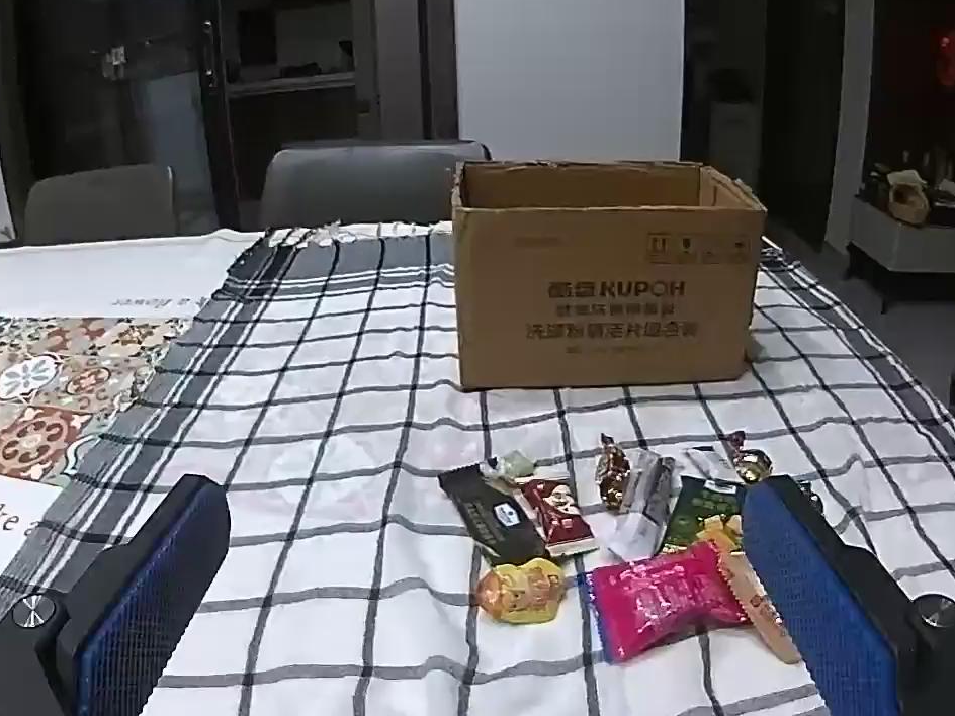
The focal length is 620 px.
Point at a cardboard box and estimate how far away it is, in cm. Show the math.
Location: (591, 275)
Endpoints: (455, 275), (755, 275)
Size in pixels = 755 − 455 = 300 px
Actual size ≈ 22.7 cm
Depth = focal length × actual size / size in pixels = 620 × 22.7 / 300 = 46.9 cm
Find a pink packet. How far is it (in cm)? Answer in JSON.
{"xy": [653, 599], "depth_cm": 27.6}
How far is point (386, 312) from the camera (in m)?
0.631
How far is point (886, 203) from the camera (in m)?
2.096
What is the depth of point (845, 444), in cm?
39.9
